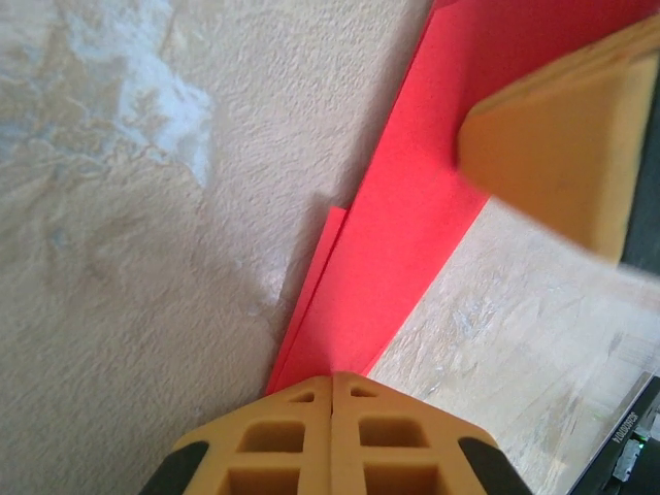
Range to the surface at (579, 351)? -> 216 millimeters
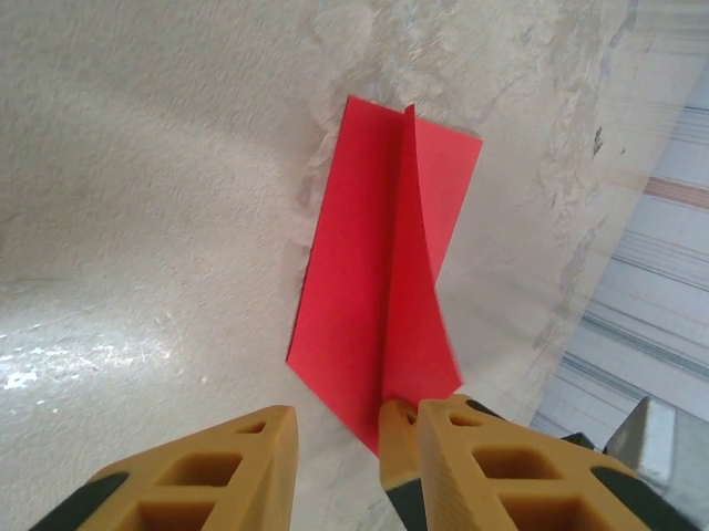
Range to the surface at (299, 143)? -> 130 millimeters
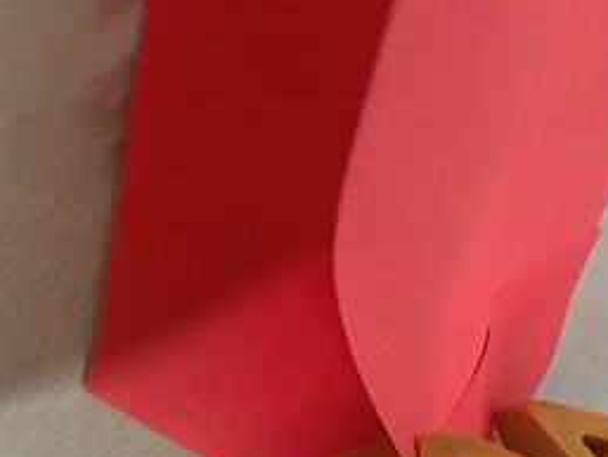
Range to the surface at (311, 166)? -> 88 millimeters
